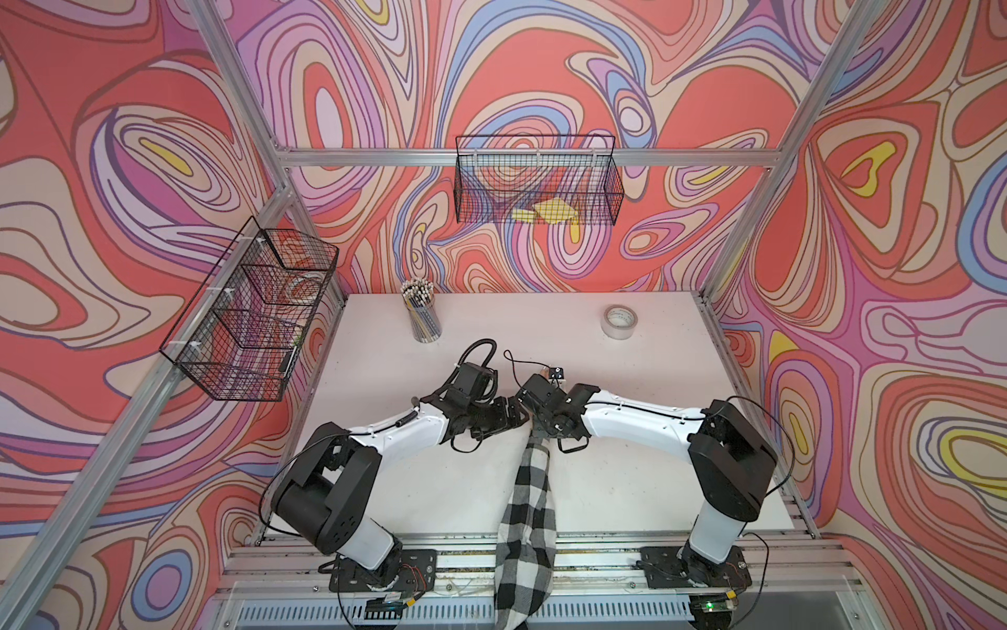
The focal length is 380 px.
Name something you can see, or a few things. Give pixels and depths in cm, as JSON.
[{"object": "yellow sticky notes", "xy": [554, 210], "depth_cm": 92.6}]
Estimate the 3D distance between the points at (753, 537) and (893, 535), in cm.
23.7
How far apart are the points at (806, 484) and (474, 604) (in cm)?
77.5
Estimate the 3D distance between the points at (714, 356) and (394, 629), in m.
1.011
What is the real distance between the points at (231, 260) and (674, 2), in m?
0.989
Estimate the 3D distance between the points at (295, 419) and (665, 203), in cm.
113.8
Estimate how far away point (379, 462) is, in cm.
46.5
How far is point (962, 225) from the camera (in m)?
0.564
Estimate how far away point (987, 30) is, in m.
0.533
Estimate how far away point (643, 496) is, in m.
0.846
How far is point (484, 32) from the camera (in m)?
0.757
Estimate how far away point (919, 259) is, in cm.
62.3
